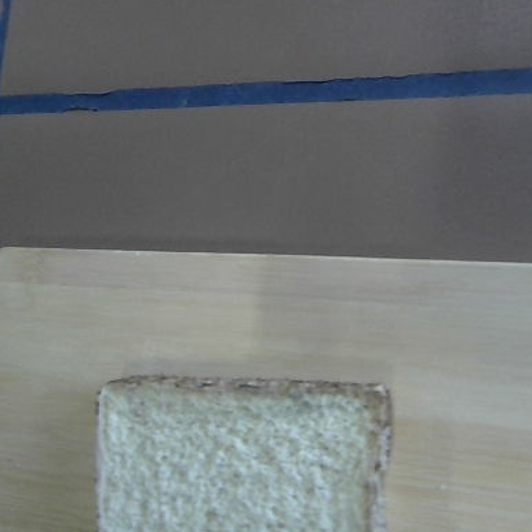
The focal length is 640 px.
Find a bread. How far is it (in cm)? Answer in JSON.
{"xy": [218, 458], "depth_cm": 23.3}
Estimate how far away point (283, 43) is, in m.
0.280
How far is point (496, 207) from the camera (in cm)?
23.9
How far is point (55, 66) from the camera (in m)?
0.316
